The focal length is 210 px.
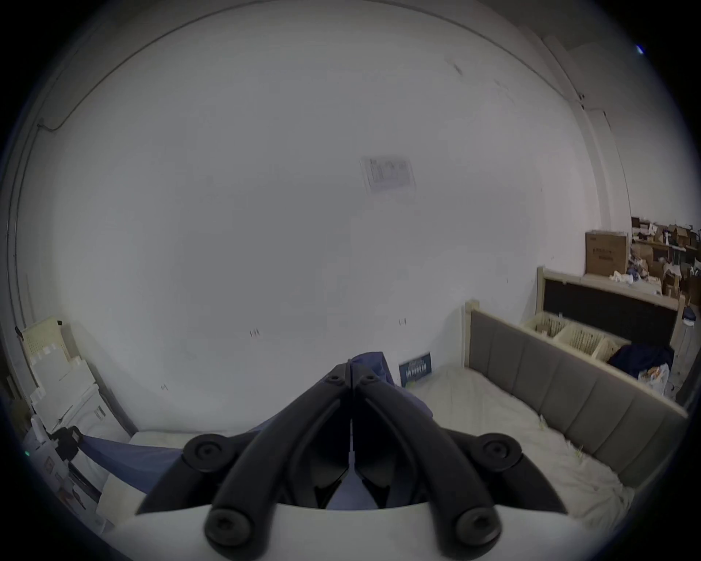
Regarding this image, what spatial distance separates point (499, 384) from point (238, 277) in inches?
42.91

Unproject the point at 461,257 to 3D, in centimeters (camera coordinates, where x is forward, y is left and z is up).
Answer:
(92.9, -54.9, 11.6)

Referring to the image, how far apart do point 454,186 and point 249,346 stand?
1.176 metres

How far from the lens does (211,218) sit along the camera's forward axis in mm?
643

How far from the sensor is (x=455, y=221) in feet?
2.927

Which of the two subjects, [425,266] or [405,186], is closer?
[405,186]

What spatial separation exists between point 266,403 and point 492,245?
1422mm

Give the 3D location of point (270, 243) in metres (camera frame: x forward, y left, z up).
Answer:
(0.717, 0.292, 0.138)

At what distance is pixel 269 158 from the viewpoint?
66.3cm

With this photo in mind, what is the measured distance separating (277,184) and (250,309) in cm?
48.2

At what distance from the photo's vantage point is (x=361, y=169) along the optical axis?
0.757 m

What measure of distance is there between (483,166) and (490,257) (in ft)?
1.711

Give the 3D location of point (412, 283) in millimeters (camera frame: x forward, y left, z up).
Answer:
(881, -270, -14)

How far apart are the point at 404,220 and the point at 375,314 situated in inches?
16.29

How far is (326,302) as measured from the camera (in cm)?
80.4

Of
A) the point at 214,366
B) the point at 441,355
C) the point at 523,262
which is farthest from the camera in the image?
the point at 523,262

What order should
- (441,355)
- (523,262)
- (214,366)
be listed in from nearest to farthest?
(214,366) < (441,355) < (523,262)

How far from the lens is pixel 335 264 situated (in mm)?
790

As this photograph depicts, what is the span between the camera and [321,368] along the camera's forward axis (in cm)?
84.1

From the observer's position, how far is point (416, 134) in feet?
2.573

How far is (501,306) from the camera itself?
42.19 inches

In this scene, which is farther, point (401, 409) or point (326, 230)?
point (326, 230)

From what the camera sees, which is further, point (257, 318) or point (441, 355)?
point (441, 355)
